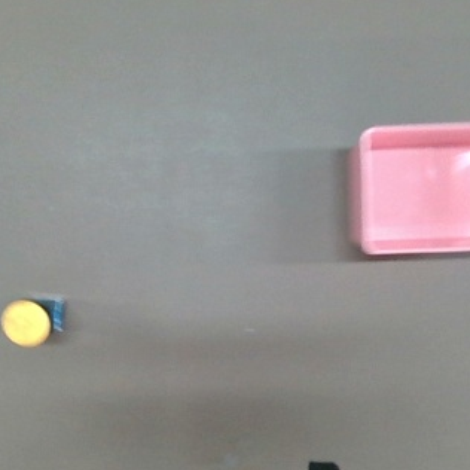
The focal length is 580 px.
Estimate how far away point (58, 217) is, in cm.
57.0
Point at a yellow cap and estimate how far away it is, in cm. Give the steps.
Pixel: (24, 320)
Edges: (2, 323), (49, 323)
Size in the image = 49 - 2 = 47 px
Real size ≈ 4.1 cm
Depth = focal length · real size / size in the image = 580 · 4.1 / 47 = 50.6 cm
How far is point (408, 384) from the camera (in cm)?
57.6
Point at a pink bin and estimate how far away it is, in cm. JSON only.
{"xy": [435, 186], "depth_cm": 56.4}
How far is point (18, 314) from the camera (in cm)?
49.9
